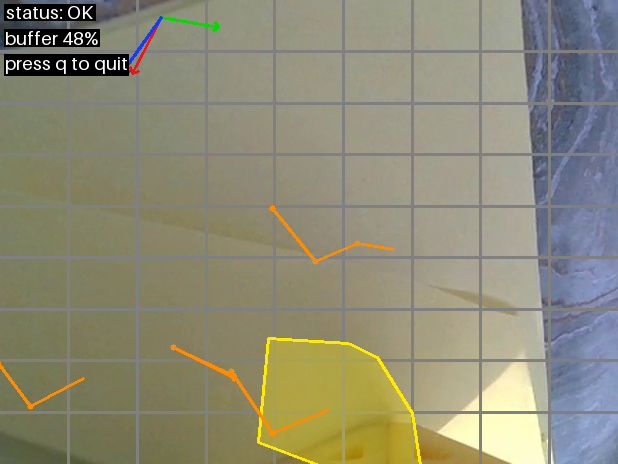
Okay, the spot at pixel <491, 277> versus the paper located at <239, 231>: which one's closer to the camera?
The paper located at <239, 231>
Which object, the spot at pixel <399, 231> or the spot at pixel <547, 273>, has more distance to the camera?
The spot at pixel <547, 273>
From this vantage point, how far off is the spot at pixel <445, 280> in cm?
8.9cm
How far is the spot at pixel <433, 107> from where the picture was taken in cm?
7.7cm
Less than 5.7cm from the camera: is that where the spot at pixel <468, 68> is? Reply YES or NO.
NO
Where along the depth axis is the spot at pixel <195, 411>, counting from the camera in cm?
7.0cm
